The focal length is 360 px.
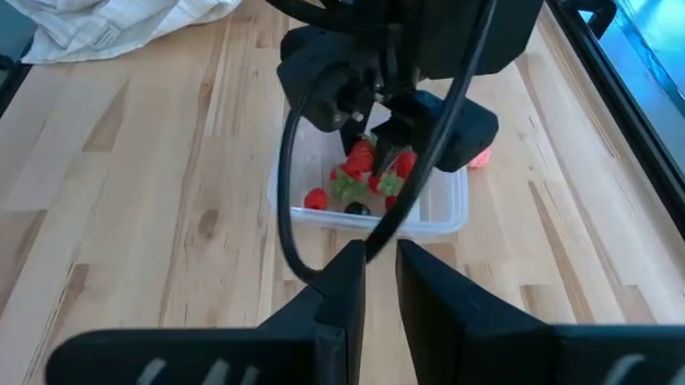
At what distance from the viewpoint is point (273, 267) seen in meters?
0.319

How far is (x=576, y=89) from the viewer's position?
1.495ft

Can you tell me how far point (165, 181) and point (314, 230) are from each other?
0.534ft

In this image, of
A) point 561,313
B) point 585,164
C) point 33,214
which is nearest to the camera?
point 561,313

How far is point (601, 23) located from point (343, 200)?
19.82 inches

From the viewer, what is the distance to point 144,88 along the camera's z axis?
1.416 ft

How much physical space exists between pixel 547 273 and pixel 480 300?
1.018 ft

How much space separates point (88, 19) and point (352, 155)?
382 mm

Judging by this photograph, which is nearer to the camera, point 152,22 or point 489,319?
point 489,319

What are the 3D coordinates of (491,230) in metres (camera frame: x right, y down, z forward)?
(0.148, 0.037, 0.345)

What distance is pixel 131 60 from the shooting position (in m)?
0.456

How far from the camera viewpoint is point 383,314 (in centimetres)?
29.9

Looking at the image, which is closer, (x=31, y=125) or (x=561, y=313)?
(x=561, y=313)

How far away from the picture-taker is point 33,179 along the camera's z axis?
1.179 feet

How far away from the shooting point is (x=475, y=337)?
54 millimetres

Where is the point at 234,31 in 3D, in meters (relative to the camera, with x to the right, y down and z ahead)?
(-0.150, -0.224, 0.494)

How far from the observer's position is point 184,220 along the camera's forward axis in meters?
0.341

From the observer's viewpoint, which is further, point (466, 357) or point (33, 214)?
point (33, 214)

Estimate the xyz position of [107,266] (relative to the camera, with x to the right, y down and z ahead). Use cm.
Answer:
(-20.9, 6.6, 31.5)

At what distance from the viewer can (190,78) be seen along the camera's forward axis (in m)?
0.443

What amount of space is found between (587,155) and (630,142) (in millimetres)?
62

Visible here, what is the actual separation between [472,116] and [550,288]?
181 millimetres

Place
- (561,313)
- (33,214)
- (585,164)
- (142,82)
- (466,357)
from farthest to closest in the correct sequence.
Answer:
(142,82), (585,164), (33,214), (561,313), (466,357)
